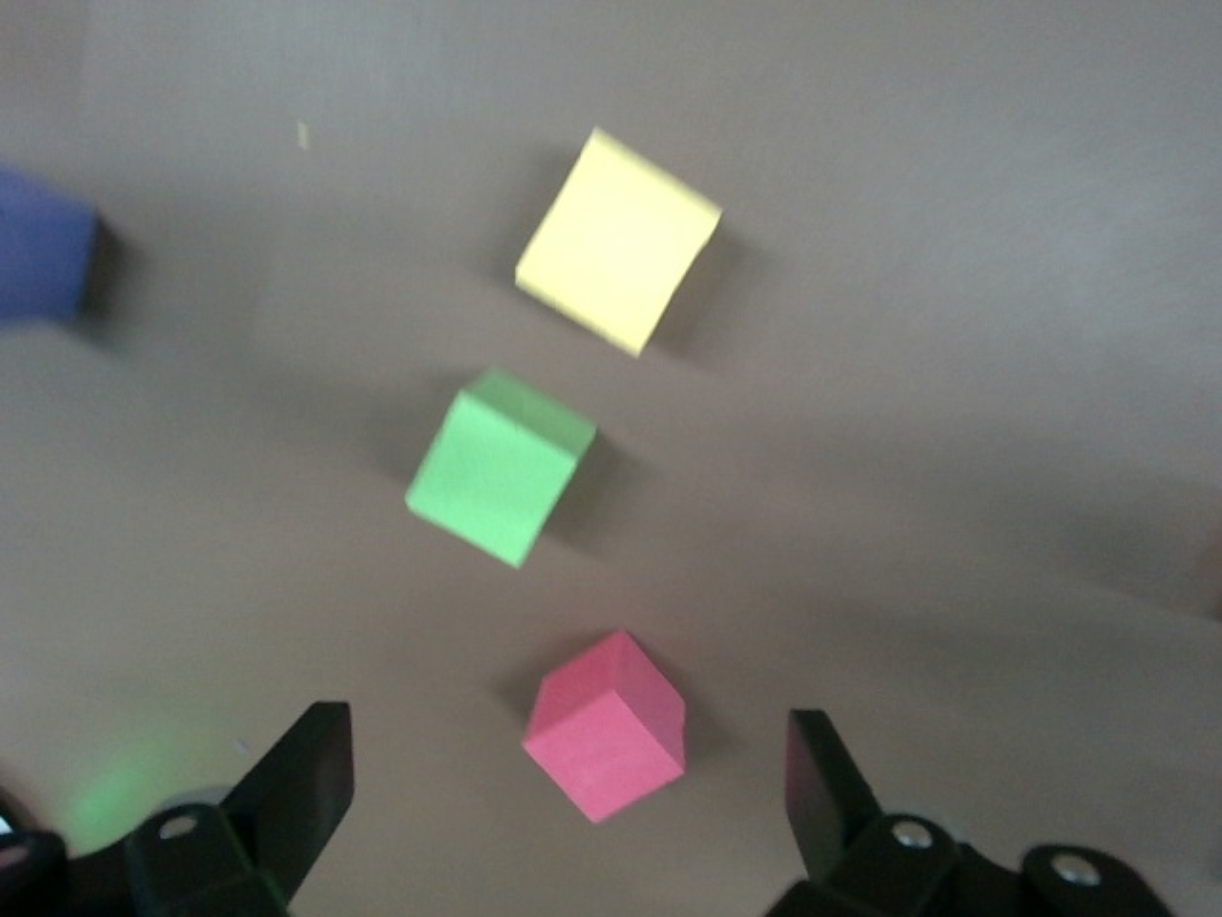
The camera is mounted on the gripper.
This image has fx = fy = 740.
From this photo, how wide is the green block near (499, 467)? Measure in inches. Roughly is fine. Answer: Approximately 2 inches.
will need to grip the pink block near (604, 734), how wide is it
Measure in inches. Roughly is fine. Answer: 3 inches wide.
How far is the pink block near (604, 734) from where the picture was taken? Measure in inches. Roughly is fine. Answer: The depth is 14 inches.
How wide do my fingers need to spread to hold the yellow block near (608, 256)? Measure in inches. Roughly is fine. Answer: Something like 2 inches.
what is distance between the yellow block near (608, 256) and the green block near (499, 467)
Measure in inches. Roughly is fine. Answer: Close to 4 inches.
